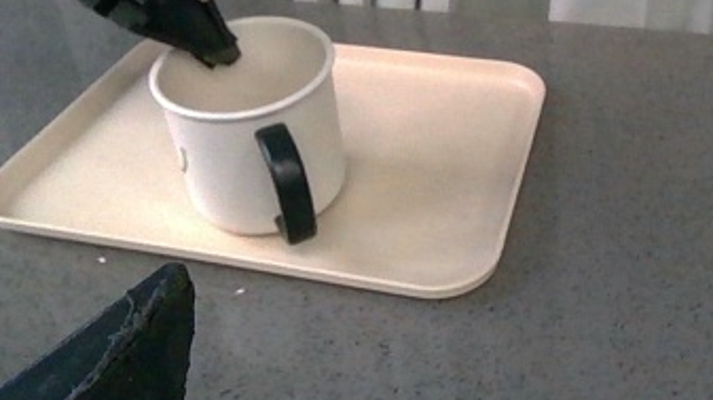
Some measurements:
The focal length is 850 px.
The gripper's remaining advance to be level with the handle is 0.264 m.
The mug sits 0.334 m from the gripper's fingertips.
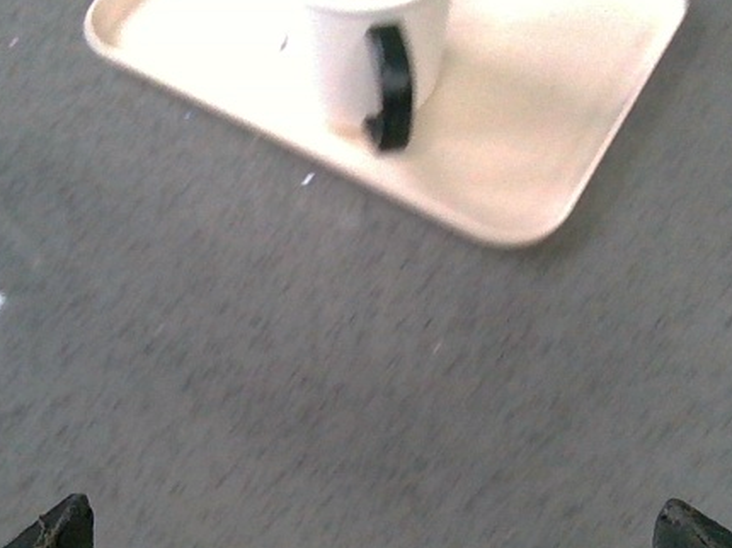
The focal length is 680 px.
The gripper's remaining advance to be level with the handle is 0.259 m.
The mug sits 0.260 m from the gripper's fingertips.
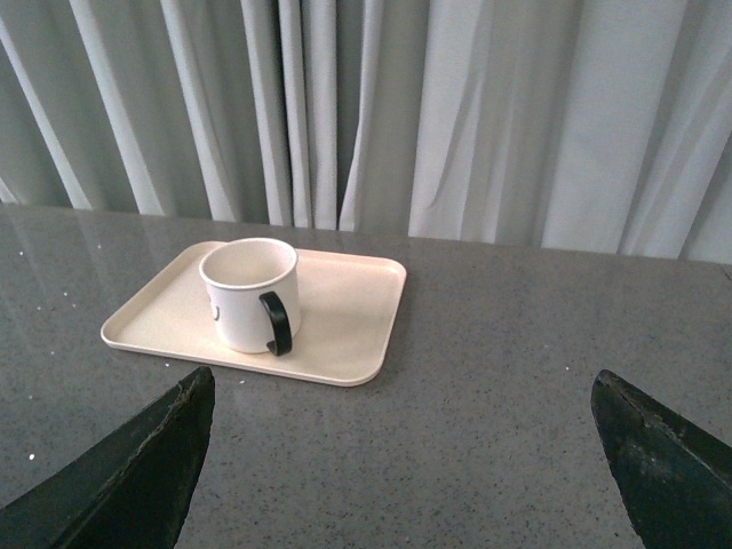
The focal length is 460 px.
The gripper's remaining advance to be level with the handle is 0.262 m.
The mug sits 0.417 m from the gripper's fingertips.
